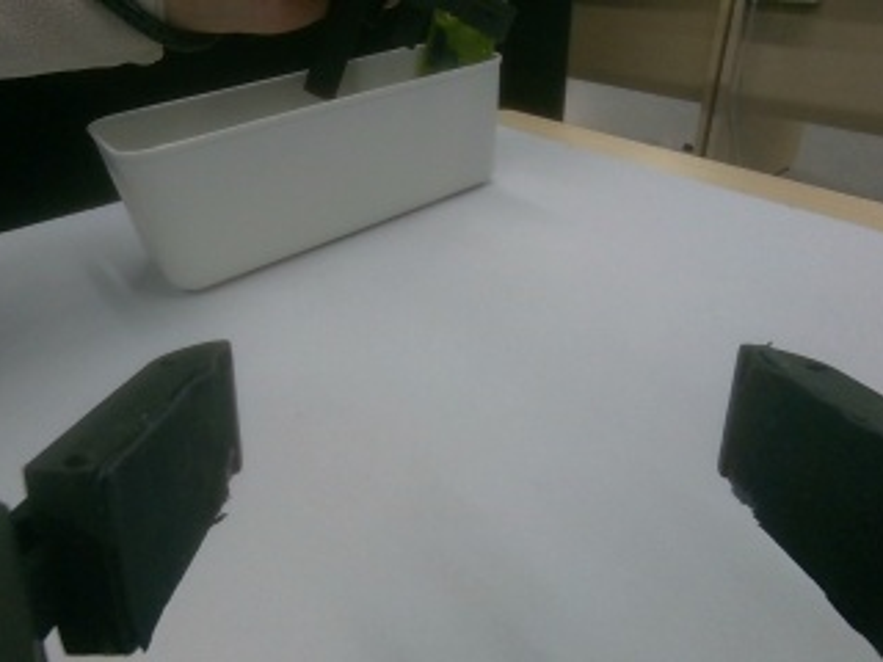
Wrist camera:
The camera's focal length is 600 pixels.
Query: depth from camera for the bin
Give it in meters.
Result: 0.373 metres
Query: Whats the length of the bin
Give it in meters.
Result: 0.256 metres
